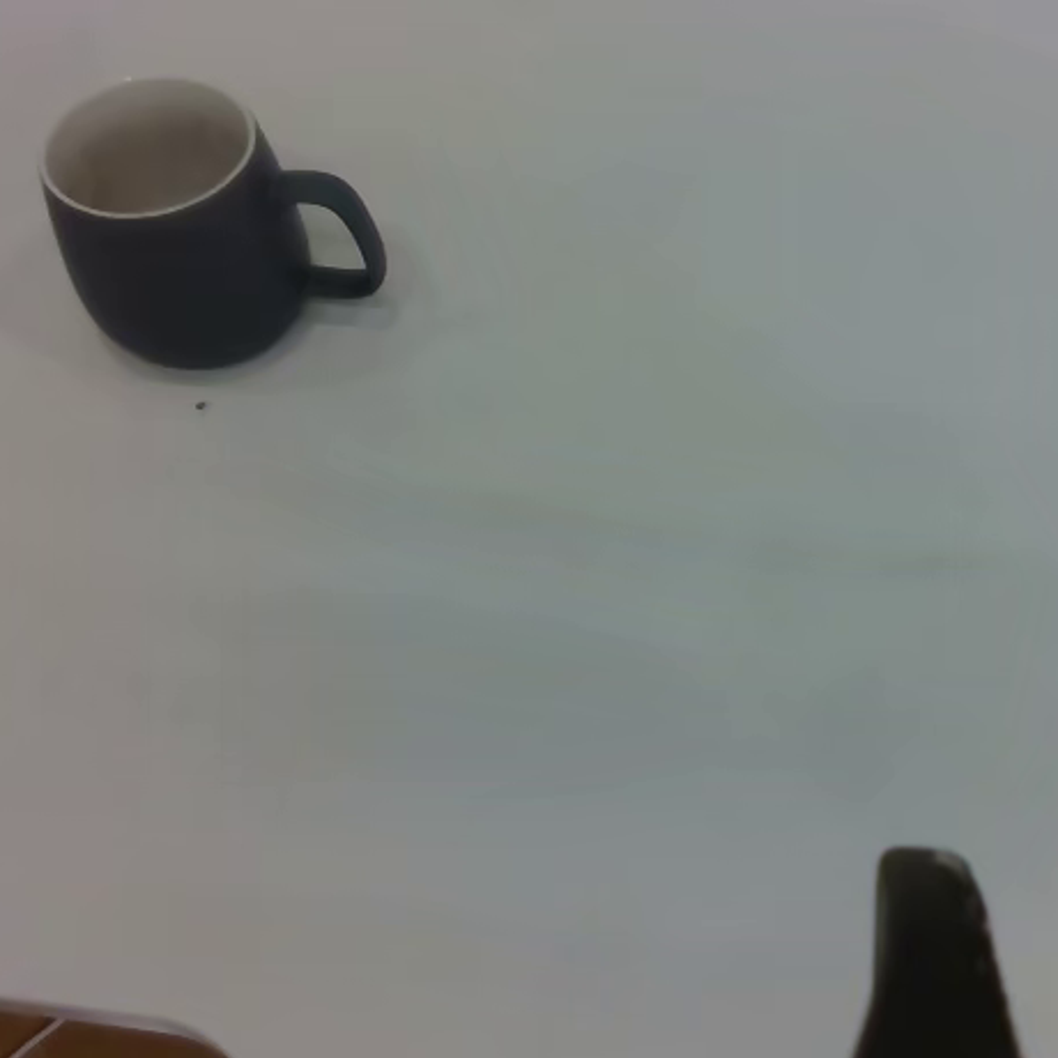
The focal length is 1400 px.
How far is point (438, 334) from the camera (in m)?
0.599
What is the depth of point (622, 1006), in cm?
45.5
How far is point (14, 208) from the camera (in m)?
0.632
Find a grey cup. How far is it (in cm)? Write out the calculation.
Position in the image: (173, 228)
Edge pixels: (73, 281), (281, 168)
Span in pixels = sqrt((281 - 73)^2 + (281 - 168)^2) = 237 px
True span ≈ 9.3 cm
Depth = focal length * true span / span in pixels = 1400 * 9.3 / 237 = 54.9 cm
